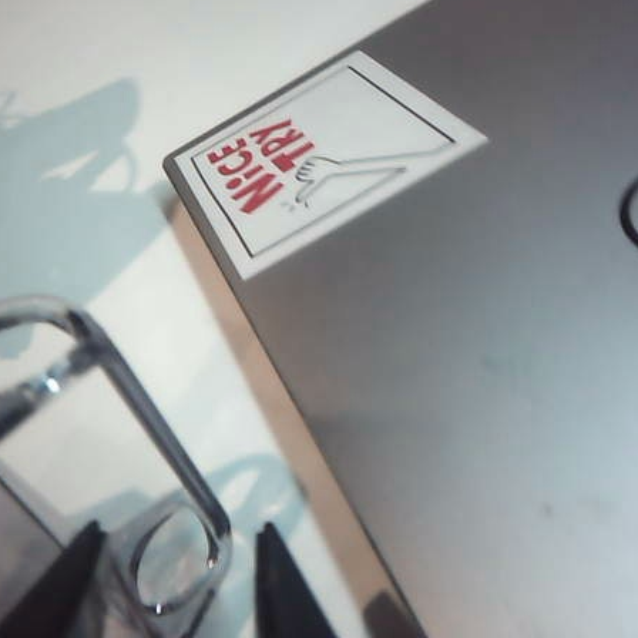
Along the line the hand is pointing, how far ahead of the fingertips does the laptop located at (490, 382) lie?
A: 0.03 m
B: 0.06 m
B

How far left or right of the fingertips is the laptop located at (490, 382)?
A: 0.07 m right
B: 0.07 m left
A

